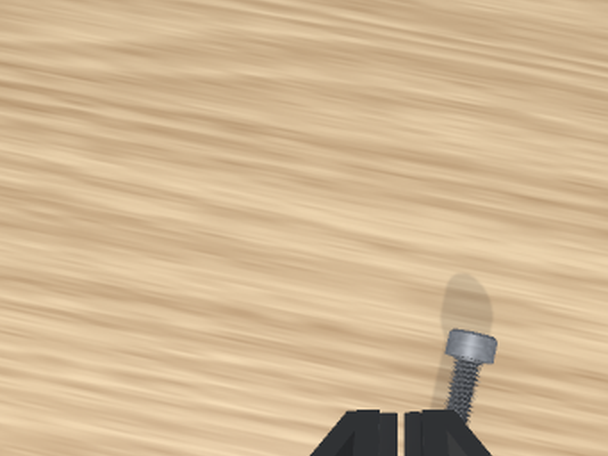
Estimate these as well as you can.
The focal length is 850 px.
Input: Say the depth of the bolt at (468,366). A rough figure will do. Say it as you would aloud.
Output: Two hundred six millimetres
Input: What is the distance between the point at (139,387) and the point at (345,374), measured point to point? A rough figure will do. Say it as you would aloud.
Output: Fifty-three millimetres
Input: how far away is the point at (136,227) from the camera in this shot
A rough figure will do. Say it as you would aloud.
Output: Two hundred thirty-seven millimetres
